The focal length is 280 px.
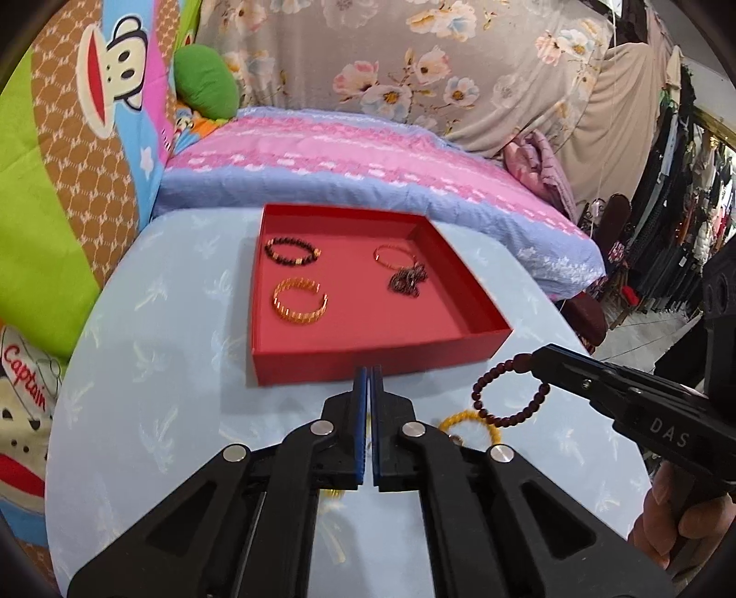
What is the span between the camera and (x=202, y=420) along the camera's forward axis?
17.8 centimetres

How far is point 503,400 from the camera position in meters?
0.254

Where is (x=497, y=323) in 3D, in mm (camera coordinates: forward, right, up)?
(276, 136, -26)

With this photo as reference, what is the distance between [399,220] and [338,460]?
15.01 inches

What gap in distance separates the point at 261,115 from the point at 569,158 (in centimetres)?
142.7

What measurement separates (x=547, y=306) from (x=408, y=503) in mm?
380

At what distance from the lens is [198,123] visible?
56.8cm

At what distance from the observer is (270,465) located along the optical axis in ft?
0.225

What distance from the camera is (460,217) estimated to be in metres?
0.560

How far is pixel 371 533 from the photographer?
14.7 cm

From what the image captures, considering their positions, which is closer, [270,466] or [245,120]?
[270,466]

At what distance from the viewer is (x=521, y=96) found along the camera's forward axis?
905mm

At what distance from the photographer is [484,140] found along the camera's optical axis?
1.105 m

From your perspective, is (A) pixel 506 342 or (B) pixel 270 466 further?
(A) pixel 506 342

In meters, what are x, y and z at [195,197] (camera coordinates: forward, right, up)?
(0.419, -0.311, 0.184)

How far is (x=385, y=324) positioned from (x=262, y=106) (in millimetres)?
1146

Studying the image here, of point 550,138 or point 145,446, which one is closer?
point 145,446

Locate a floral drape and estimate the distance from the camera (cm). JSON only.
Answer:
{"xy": [414, 60], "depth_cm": 84.7}
